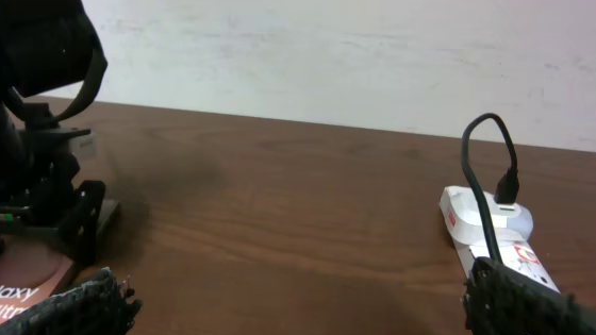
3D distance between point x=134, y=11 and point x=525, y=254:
61.6 centimeters
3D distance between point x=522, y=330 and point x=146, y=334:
25.8 centimeters
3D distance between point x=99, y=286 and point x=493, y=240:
30.4 centimeters
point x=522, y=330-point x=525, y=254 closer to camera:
point x=522, y=330
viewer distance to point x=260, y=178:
44.6 centimeters
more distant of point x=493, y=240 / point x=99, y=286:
point x=493, y=240
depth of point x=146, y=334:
25.4 centimeters
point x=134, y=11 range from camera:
54.8 centimeters
